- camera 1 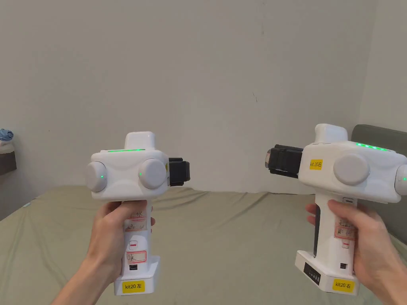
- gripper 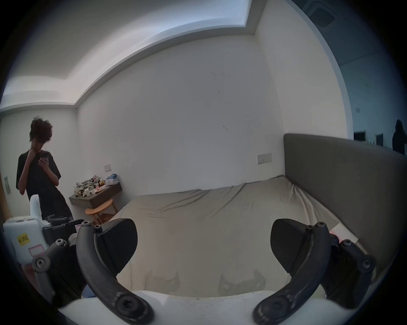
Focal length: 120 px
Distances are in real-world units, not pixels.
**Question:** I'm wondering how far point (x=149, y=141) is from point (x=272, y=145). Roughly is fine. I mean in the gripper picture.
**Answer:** 144 cm

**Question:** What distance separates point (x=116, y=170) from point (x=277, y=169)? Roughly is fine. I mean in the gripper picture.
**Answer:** 222 cm

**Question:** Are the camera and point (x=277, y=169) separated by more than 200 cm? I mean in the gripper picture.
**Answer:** no

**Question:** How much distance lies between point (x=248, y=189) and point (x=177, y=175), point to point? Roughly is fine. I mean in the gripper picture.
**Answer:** 83 cm

